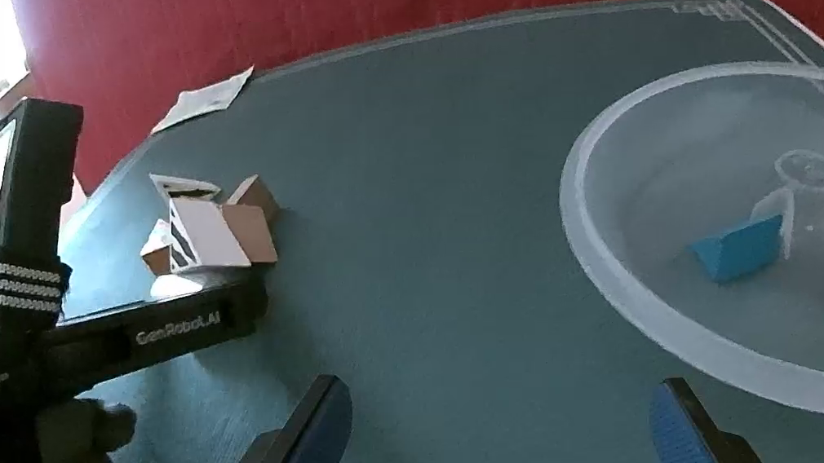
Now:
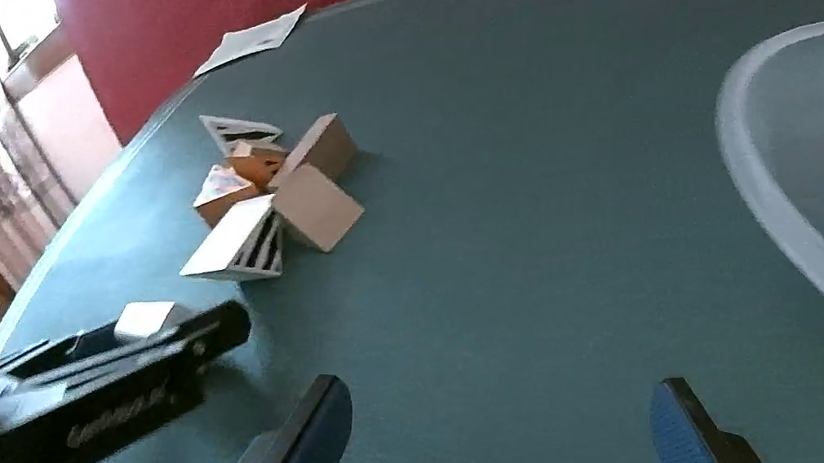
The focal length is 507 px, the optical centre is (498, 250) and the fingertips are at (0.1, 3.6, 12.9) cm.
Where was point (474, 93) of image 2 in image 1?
[385, 154]
